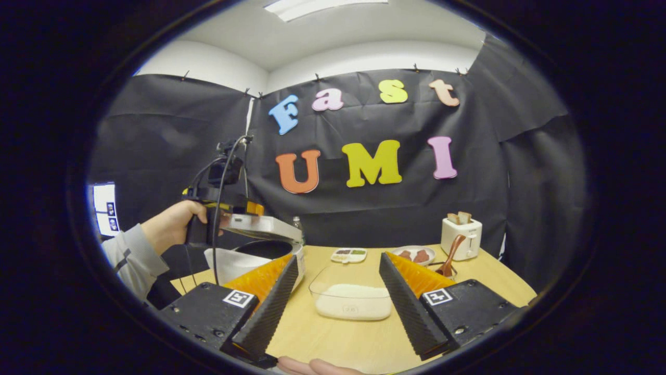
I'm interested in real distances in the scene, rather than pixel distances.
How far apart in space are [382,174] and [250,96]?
53.63 inches

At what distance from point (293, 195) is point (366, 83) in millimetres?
1062

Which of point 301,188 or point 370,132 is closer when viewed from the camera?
point 370,132

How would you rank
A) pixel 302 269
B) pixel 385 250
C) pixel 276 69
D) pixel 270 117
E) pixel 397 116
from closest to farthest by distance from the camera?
pixel 302 269
pixel 385 250
pixel 397 116
pixel 270 117
pixel 276 69

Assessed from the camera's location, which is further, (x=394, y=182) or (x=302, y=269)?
(x=394, y=182)

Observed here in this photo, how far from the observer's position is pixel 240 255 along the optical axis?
0.348 m

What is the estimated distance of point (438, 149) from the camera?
0.890 meters

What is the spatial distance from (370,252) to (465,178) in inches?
32.05

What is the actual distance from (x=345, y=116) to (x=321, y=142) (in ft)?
0.833

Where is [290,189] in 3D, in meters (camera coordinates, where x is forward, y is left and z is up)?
(1.106, 0.299, 0.002)

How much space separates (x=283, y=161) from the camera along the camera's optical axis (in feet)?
3.636

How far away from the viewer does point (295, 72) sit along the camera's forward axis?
1.562m

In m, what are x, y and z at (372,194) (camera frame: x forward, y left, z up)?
(1.013, -0.230, -0.027)

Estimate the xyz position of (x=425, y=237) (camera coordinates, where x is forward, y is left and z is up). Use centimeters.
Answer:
(93.1, -58.9, -34.5)

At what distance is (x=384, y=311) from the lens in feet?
0.892

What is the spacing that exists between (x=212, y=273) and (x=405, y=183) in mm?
1162

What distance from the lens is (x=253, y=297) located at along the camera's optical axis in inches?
2.56

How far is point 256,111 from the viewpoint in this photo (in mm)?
1179

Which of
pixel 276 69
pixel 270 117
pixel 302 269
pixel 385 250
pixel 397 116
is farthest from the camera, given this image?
pixel 276 69

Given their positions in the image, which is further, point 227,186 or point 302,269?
point 227,186

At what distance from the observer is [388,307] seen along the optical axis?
0.910 feet

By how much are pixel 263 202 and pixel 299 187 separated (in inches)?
12.27

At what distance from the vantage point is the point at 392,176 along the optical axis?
3.218ft
